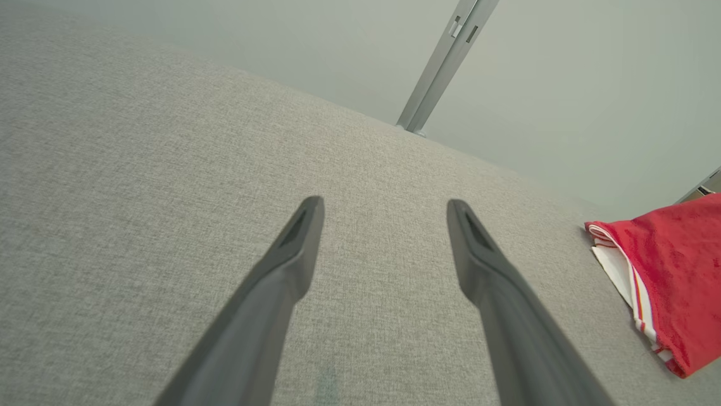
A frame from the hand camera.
The camera is separated from pixel [155, 299] by 0.146 metres.
Pixel [257, 358] has a depth from the camera of 0.065 metres.
A string stretched from pixel [155, 299] to pixel [249, 164] would measure 0.109 metres.
Checking pixel [594, 320] against pixel [252, 294], the farther from the camera turns out to be pixel [594, 320].
In this photo, of pixel [595, 253] and pixel [249, 164], the one closer to the camera is pixel [249, 164].
Pixel [595, 253] lies at a distance from pixel [357, 180] of about 0.294 metres.
Pixel [357, 180] appears at a camera distance of 0.260 metres.
From pixel [257, 358] to pixel [252, 294] it is 0.014 metres.
